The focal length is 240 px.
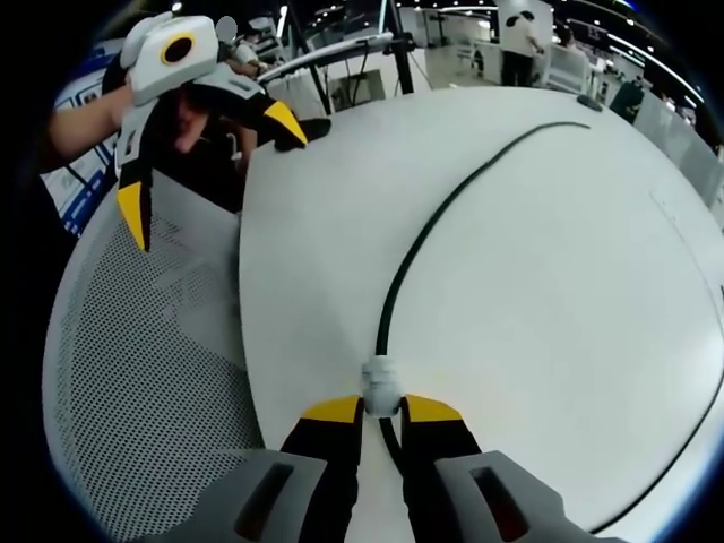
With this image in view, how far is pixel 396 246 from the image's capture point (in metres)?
0.186

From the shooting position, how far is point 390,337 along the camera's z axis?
15.0 cm

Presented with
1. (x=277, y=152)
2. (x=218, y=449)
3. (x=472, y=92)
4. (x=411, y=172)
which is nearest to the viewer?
(x=218, y=449)

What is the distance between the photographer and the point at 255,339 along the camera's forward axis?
0.168 metres

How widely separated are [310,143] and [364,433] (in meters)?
0.383

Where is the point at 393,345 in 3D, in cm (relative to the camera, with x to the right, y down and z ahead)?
(1.3, 4.1, 14.8)

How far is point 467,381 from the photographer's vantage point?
0.414 feet

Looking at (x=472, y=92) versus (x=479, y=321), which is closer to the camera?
(x=479, y=321)

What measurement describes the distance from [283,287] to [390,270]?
0.292 ft

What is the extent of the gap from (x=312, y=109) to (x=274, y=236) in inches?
60.36

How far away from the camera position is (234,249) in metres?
0.242

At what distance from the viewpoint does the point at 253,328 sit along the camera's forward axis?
17.3 centimetres

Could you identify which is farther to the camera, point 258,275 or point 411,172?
point 411,172

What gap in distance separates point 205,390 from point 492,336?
0.221m

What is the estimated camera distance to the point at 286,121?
0.511 feet

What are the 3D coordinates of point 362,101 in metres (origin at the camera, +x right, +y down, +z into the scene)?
(-0.117, -1.959, 2.065)

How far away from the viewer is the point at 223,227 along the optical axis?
0.240 metres

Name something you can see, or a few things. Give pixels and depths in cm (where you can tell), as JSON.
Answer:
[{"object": "gland", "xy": [380, 385], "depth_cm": 11.1}, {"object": "cable", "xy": [393, 292]}]
